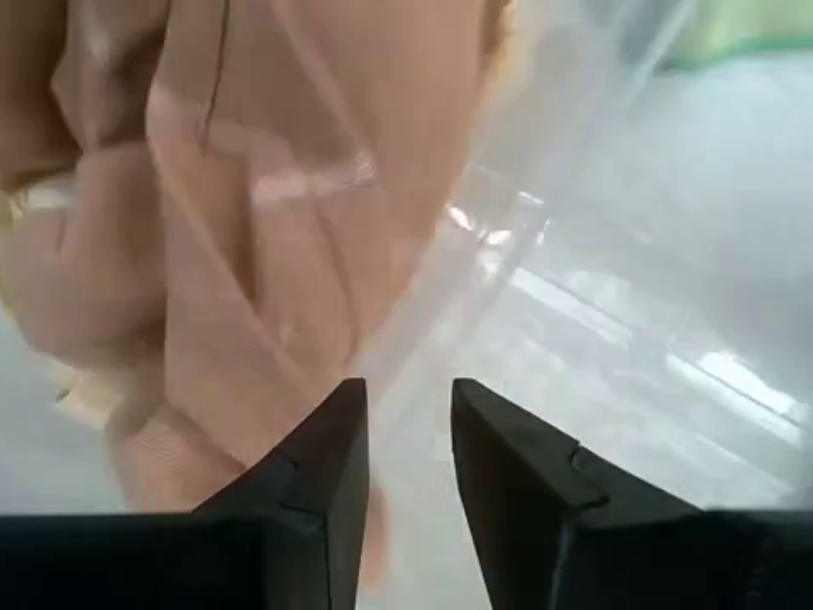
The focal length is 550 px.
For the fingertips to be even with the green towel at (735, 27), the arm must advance 18.8 cm.
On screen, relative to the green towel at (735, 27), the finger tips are lower.
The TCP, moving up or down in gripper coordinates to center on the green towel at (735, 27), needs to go 8.8 cm up.
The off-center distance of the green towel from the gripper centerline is 16.3 cm to the right.
